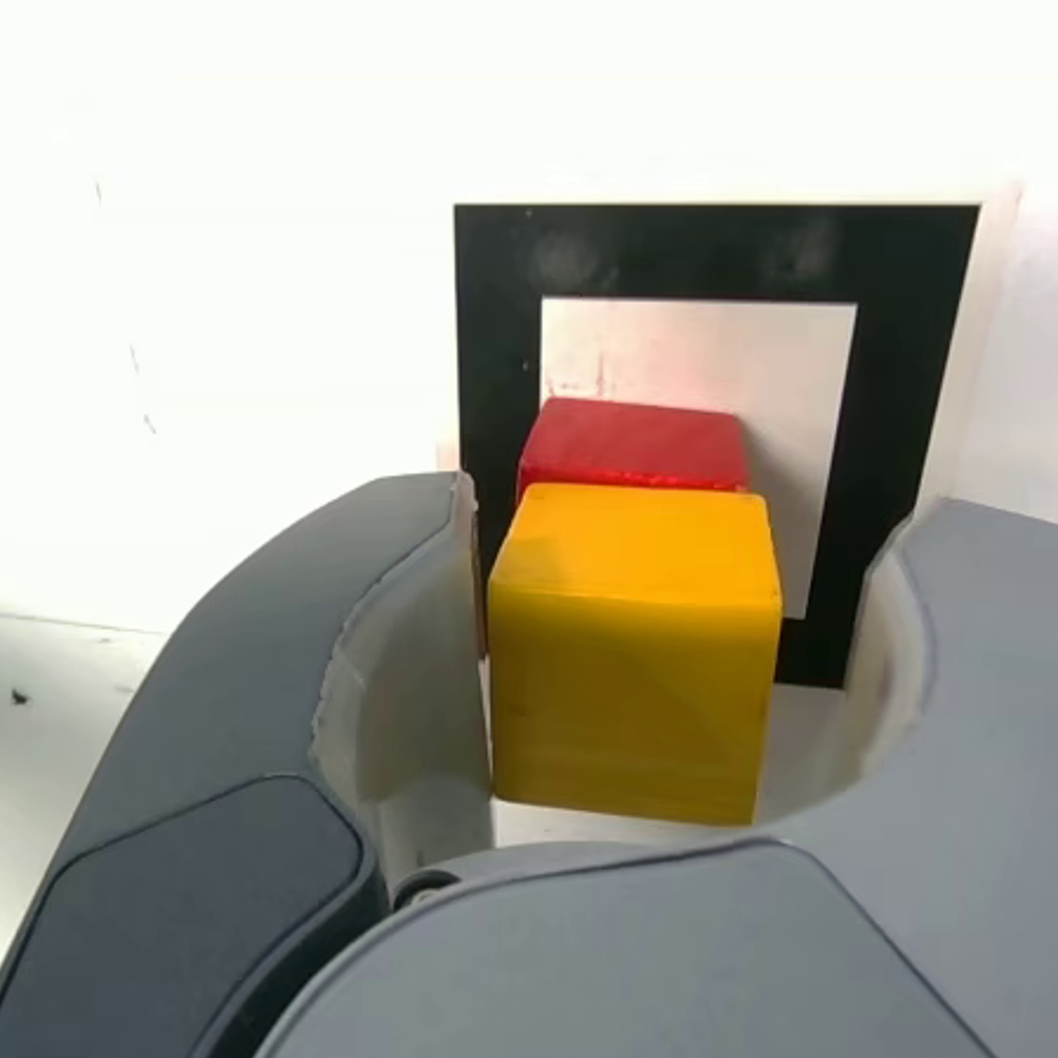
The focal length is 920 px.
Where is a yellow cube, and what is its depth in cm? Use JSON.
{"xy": [632, 672], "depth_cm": 12.4}
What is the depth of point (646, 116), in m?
0.170
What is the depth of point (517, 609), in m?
0.125
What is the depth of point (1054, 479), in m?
0.183
